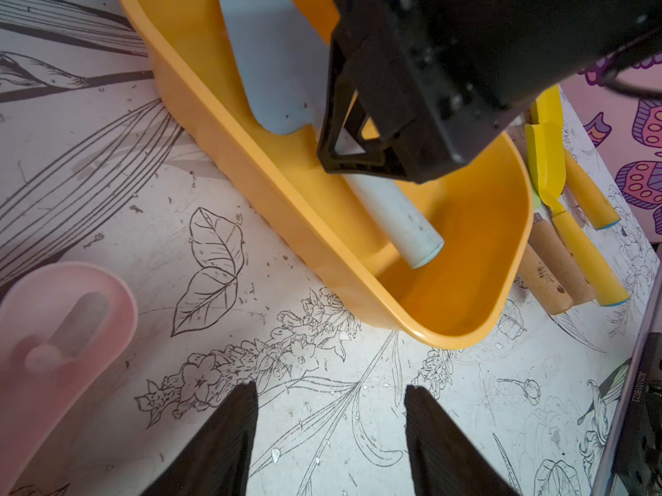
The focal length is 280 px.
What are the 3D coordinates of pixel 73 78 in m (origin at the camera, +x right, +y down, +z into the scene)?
(-0.139, -0.086, 0.149)

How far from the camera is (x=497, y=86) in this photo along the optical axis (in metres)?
0.077

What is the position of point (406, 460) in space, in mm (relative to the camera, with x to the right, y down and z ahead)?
(48, 126, 179)

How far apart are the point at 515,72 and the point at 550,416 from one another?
28.7 centimetres

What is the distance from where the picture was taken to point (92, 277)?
104 millimetres

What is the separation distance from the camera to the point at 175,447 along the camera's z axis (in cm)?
13.2

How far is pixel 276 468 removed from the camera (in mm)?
147

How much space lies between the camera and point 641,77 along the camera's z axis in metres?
0.380

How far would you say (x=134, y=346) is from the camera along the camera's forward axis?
134 millimetres

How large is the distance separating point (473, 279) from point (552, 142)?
10.23 inches

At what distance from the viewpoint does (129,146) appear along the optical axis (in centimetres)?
15.3

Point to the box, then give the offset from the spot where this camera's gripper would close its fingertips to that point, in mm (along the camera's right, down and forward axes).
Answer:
[464, 265], offset (92, -37, 96)

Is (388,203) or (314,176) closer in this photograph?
(388,203)

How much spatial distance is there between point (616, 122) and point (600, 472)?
17.63 inches

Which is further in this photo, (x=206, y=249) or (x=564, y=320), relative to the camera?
(x=564, y=320)

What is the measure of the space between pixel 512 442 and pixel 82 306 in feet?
0.943

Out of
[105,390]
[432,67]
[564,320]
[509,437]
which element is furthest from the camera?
[564,320]

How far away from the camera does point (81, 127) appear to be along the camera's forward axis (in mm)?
146

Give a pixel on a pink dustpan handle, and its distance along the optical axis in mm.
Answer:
(34, 351), 94 mm
